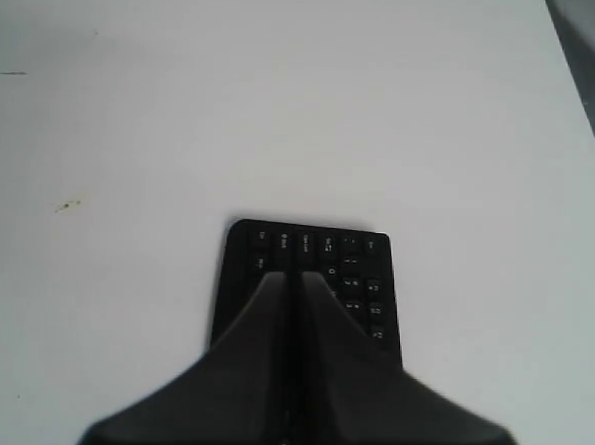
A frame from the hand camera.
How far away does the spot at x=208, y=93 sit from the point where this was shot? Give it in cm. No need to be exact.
approx. 49 centimetres

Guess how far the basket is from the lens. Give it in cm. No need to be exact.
can't see any basket

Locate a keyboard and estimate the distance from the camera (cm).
x=353, y=267, 42 centimetres

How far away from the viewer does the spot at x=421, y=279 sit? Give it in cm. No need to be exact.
approx. 45 centimetres

